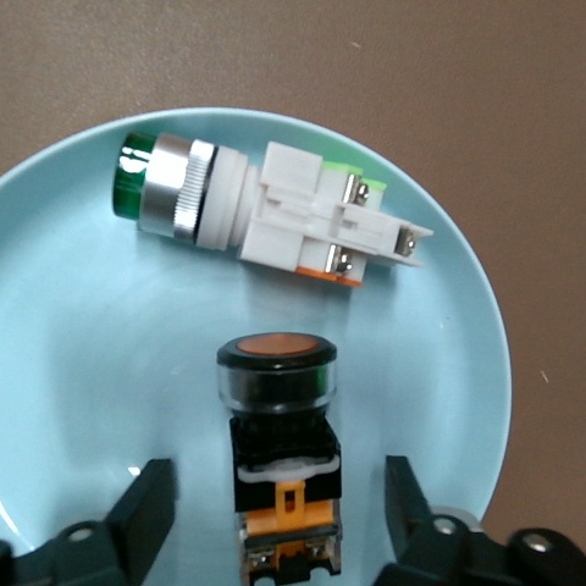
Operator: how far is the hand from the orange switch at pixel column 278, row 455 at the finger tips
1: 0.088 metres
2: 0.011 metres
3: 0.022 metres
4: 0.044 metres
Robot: 4
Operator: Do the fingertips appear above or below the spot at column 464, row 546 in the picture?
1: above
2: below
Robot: 1
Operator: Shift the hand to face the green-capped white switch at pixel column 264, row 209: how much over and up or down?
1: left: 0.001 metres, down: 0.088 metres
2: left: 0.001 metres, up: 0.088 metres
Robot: 2
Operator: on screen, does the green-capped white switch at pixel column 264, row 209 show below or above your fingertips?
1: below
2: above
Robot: 2
